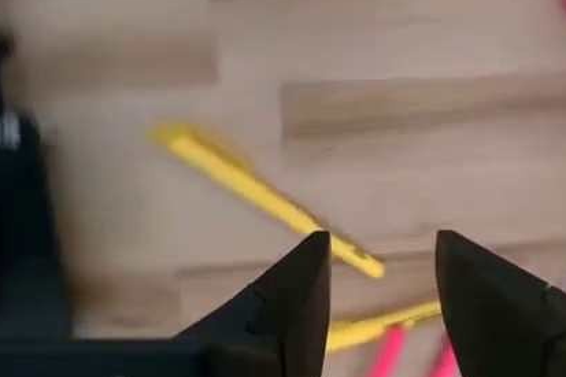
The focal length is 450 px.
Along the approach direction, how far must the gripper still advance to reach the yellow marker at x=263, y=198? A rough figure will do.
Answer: ~11 cm
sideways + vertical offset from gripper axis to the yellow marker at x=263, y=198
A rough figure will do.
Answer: Left by 5 cm, down by 3 cm
